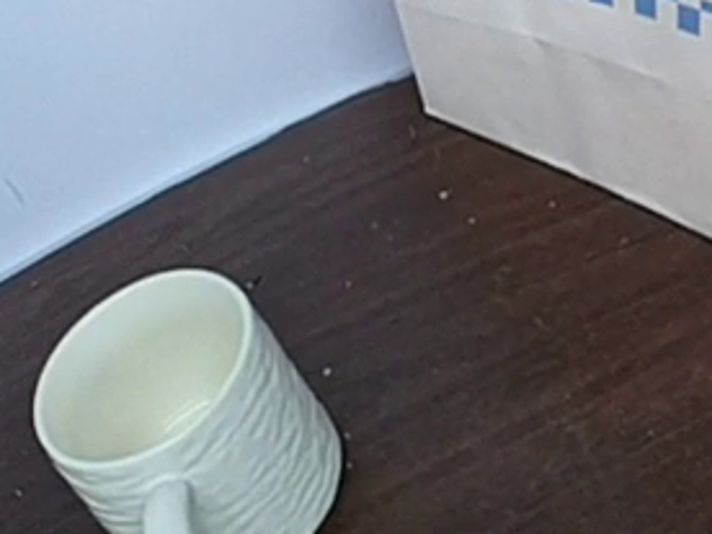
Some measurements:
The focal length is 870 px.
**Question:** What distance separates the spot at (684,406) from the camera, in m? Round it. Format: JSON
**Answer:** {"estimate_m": 0.32}

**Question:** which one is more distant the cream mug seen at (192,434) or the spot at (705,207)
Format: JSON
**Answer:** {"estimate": "spot at (705,207)"}

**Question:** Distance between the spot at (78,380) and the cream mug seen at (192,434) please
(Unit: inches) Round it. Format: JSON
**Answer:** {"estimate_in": 3}

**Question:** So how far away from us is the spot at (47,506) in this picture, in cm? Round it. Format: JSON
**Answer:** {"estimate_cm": 39}

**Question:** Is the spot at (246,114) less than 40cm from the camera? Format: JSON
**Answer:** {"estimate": false}

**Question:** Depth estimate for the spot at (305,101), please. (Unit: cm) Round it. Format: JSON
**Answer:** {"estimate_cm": 58}

